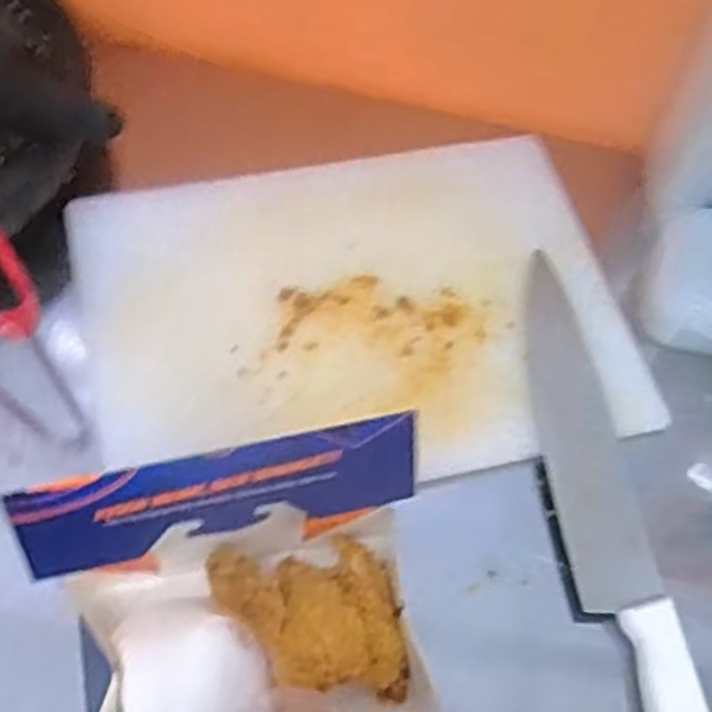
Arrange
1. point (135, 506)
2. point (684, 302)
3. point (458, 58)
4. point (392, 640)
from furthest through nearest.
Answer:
point (458, 58) > point (684, 302) > point (392, 640) > point (135, 506)

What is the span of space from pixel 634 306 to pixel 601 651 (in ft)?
0.805

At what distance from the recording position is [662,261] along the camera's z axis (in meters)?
0.617

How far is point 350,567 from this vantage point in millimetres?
485

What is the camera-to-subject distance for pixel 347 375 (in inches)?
22.17

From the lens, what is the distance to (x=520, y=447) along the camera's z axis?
546 millimetres

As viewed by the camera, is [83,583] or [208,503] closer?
[208,503]

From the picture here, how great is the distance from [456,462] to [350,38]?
35.9cm

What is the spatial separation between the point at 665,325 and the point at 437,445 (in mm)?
189

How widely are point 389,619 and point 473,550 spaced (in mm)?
77

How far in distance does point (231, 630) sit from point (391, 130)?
1.479 feet

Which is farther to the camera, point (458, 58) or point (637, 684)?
point (458, 58)

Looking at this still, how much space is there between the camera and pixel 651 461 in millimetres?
566

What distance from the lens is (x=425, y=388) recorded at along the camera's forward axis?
1.851 ft

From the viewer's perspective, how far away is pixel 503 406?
1.840ft

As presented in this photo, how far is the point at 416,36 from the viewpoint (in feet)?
2.262

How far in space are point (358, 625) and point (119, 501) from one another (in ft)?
0.493

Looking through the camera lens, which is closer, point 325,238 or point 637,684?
point 637,684

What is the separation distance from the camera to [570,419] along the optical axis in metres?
0.565

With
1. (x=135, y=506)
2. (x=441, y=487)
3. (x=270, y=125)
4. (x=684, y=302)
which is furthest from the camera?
(x=270, y=125)

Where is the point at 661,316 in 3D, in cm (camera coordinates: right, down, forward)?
(20.8, -2.7, 61.4)

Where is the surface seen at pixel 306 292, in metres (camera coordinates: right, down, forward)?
(-0.033, -0.042, 0.597)

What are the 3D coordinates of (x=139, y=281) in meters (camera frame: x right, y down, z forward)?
(-0.142, -0.049, 0.589)
